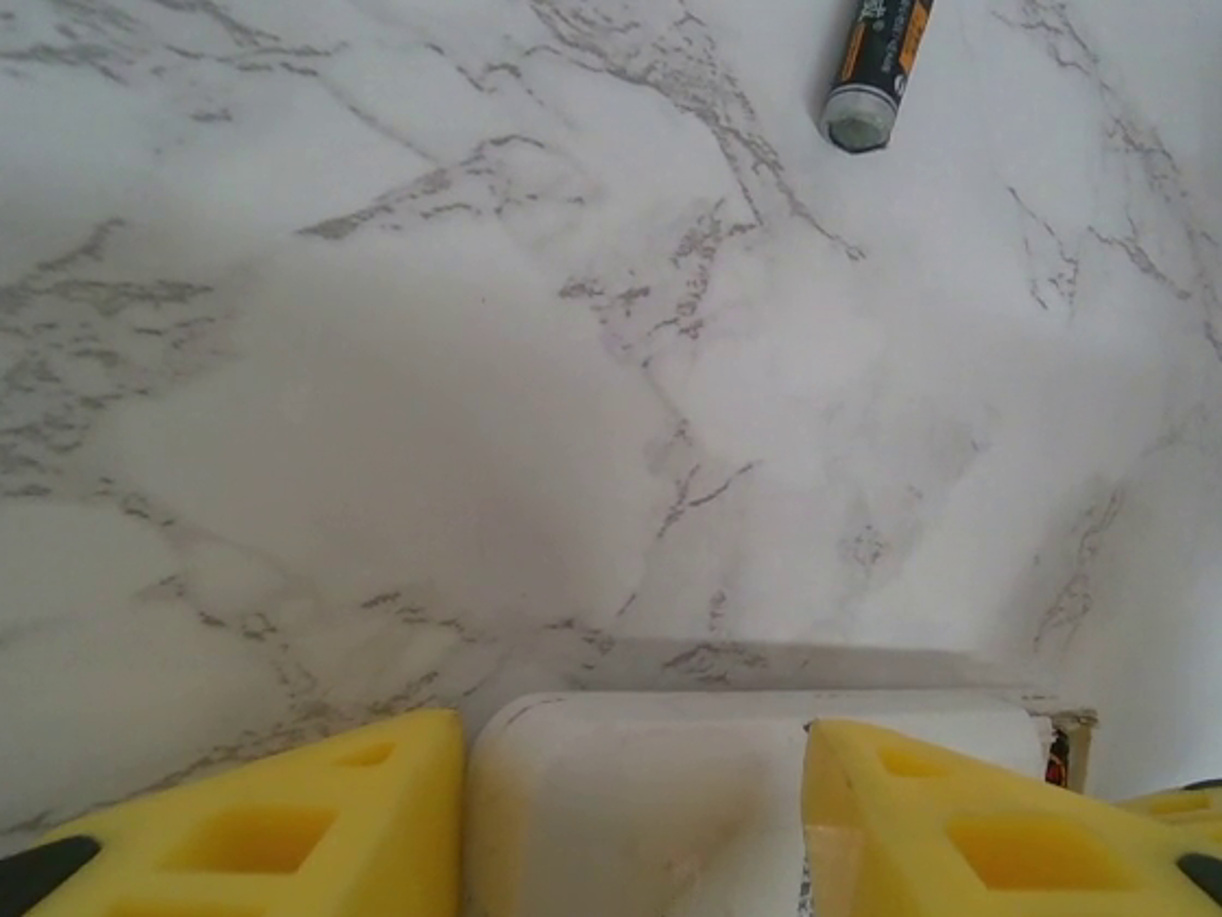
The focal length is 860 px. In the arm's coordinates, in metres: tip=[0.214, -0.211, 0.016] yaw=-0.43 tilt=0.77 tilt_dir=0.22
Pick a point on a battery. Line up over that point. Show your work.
Battery: at (882, 84)
Spot straight below the gripper: (642, 760)
Gap right in the picture ~ 0.040 m
Gap up in the picture ~ 0.083 m
Picture right, in the arm's axes = (cos(yaw), sin(yaw)) = (cos(-0.43), sin(-0.43)) = (0.909, -0.417)
Picture up, in the arm's axes = (-sin(yaw), cos(yaw)) = (0.417, 0.909)
Move = gap right * picture right + gap up * picture up = 0.040 * (0.909, -0.417) + 0.083 * (0.417, 0.909) = (0.071, 0.059) m
New position = tip + move = (0.214, -0.211) + (0.071, 0.059) = (0.285, -0.152) m
Distance to move = sqrt(0.071**2 + 0.059**2) = 0.092 m
Lined up to begin with (within 0.02 m)? 0.092 >= 0.02, so no
